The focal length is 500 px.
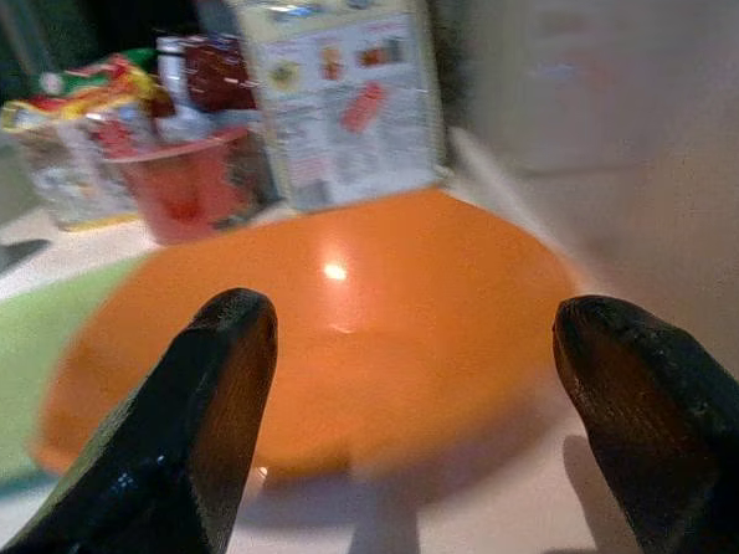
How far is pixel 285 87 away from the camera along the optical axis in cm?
39.4

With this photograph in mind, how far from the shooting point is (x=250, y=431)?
3.42 inches

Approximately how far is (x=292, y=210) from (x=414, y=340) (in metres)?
0.28

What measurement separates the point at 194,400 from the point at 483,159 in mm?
345

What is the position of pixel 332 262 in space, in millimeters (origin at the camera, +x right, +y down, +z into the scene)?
(-19, -8, 261)

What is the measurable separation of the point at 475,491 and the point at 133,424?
0.441ft

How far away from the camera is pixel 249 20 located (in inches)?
14.95

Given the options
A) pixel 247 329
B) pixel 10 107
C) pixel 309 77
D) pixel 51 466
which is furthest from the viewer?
pixel 10 107

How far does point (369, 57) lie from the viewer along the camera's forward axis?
1.261 ft

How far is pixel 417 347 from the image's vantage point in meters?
0.23

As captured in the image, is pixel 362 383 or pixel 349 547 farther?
pixel 362 383

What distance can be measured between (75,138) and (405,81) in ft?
1.10

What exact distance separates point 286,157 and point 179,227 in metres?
0.11

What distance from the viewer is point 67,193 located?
0.52 metres

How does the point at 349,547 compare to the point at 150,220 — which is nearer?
the point at 349,547

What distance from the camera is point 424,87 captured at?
1.291ft

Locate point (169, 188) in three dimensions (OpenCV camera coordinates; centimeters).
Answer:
(-16.3, -7.2, 41.0)

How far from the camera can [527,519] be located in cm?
15.6

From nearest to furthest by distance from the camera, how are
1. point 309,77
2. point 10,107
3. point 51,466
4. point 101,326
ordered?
point 51,466 < point 101,326 < point 309,77 < point 10,107

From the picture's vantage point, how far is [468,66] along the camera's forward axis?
38.2cm

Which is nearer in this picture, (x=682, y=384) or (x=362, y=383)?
(x=682, y=384)

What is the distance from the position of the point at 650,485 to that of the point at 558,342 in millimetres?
34

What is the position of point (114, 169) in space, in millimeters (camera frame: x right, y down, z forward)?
(-259, -109, 511)
